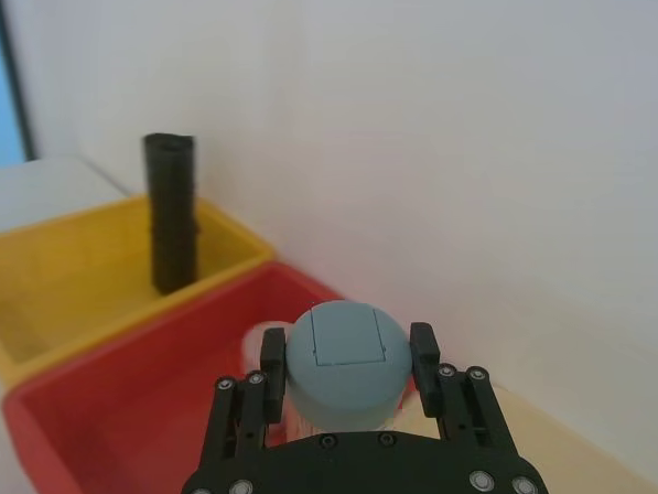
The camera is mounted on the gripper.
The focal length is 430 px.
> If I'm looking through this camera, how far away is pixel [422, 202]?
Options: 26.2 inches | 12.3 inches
12.3 inches
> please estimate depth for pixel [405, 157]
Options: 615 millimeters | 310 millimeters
310 millimeters
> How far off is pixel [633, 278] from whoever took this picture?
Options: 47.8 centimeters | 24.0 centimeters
24.0 centimeters
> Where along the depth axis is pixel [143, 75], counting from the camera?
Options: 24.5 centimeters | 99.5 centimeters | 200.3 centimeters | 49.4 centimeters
49.4 centimeters
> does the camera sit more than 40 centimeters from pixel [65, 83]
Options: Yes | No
Yes
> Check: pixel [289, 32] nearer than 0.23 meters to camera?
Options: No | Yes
No
